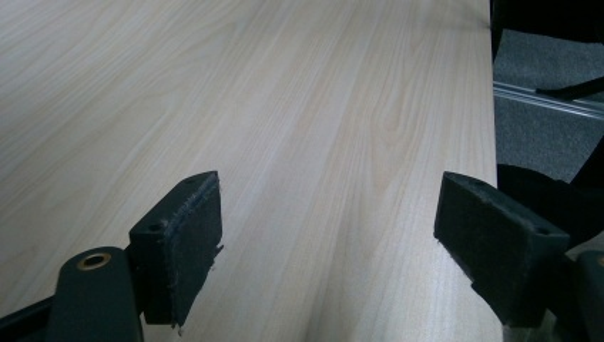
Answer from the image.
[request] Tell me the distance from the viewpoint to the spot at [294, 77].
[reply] About 25 centimetres
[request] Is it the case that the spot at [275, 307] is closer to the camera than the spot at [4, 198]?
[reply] Yep
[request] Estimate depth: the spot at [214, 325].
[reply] About 14 centimetres
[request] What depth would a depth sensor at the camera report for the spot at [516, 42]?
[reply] About 147 centimetres
